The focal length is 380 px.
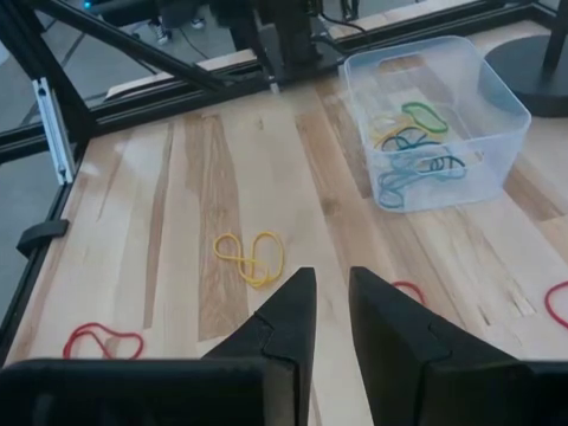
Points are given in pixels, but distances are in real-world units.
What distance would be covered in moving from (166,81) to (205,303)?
0.466m

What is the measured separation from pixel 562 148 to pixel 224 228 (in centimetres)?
36.2

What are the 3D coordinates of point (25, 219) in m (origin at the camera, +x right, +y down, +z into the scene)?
(-1.266, 0.032, 1.912)

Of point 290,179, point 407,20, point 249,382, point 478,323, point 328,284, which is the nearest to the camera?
point 249,382

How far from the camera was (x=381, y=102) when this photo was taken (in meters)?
0.513

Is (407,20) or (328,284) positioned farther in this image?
(407,20)

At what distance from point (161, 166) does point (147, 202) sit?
0.230ft

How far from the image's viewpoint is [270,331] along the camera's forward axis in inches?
2.67

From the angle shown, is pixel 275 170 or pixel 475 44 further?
pixel 475 44

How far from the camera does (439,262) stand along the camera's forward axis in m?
0.328

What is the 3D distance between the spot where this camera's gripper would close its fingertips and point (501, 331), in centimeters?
23.2

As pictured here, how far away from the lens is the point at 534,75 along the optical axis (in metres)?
0.438

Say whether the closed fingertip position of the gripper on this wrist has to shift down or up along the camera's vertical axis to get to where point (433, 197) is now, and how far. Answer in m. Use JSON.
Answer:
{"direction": "up", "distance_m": 0.034}

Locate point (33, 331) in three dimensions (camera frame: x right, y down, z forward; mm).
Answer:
(-240, 114, 373)

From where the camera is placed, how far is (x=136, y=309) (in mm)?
365

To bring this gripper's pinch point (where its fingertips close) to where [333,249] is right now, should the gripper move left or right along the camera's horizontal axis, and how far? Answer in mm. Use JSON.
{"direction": "right", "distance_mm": 32}

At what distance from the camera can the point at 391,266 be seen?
0.335m

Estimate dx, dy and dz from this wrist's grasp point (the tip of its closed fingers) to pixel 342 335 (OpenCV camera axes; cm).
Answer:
(3.2, 7.8, 19.4)

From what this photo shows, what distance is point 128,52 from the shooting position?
1.798 feet

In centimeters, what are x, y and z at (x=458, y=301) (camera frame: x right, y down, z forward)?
(13.9, 7.0, 30.0)

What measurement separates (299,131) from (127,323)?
30.7 cm

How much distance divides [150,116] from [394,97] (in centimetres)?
37.1

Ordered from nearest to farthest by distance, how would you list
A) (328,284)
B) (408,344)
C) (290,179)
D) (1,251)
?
1. (408,344)
2. (328,284)
3. (290,179)
4. (1,251)

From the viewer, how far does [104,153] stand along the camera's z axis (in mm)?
577

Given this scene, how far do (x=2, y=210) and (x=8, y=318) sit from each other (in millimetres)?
2009

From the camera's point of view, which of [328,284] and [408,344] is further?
[328,284]

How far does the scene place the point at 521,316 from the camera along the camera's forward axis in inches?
11.04
